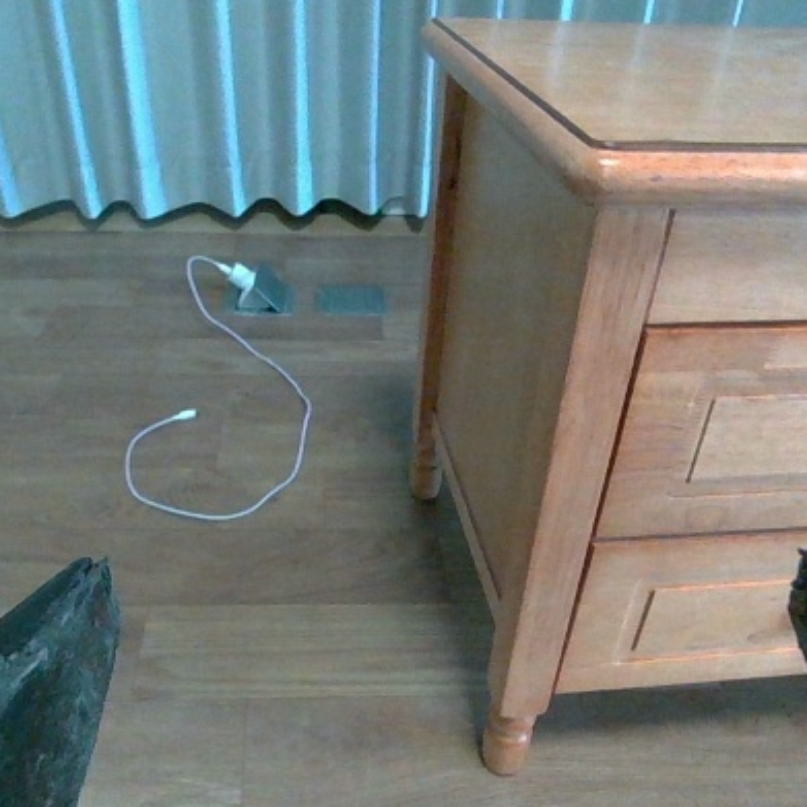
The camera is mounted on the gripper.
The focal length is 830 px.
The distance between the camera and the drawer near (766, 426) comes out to 47.7 cm.
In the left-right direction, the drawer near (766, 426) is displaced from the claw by 22.8 cm right.
